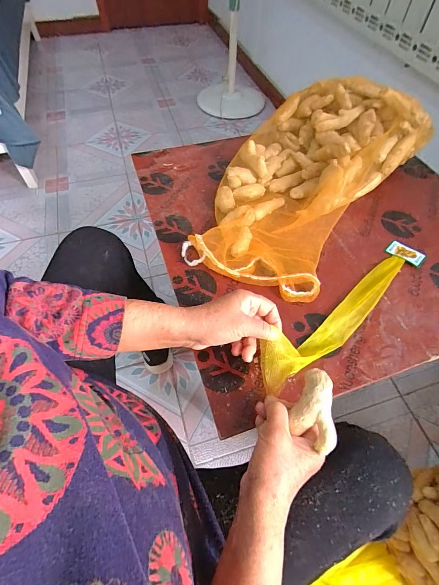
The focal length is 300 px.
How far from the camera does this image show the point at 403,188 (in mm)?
637

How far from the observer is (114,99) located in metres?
1.802

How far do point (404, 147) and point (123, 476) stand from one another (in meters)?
0.674

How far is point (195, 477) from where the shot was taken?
14.48 inches

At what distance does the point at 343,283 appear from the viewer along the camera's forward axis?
0.495 metres

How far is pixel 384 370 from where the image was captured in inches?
16.29

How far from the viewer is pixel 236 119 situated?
175.8cm

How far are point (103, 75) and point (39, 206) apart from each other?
1189 millimetres

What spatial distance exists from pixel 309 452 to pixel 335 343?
167 mm

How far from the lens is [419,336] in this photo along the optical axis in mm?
445

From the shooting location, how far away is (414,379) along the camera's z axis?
89.9 centimetres

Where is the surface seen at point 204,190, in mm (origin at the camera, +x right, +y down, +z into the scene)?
(-29, -203, 603)

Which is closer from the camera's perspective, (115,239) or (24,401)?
(24,401)

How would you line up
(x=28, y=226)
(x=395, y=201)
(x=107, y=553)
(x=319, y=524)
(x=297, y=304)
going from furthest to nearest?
(x=28, y=226) > (x=395, y=201) > (x=297, y=304) > (x=319, y=524) > (x=107, y=553)

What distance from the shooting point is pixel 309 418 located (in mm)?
312

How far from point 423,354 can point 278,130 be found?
0.531 m

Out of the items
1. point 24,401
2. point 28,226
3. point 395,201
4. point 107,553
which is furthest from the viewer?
point 28,226

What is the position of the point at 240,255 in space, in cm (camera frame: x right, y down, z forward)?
(3.5, -6.1, 49.9)

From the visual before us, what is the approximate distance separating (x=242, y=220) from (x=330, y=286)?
0.604ft

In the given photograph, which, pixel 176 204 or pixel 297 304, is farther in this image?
pixel 176 204

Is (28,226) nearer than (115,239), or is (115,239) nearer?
(115,239)

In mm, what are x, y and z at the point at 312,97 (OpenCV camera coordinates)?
(200, -419, 647)

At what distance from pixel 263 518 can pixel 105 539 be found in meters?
0.174
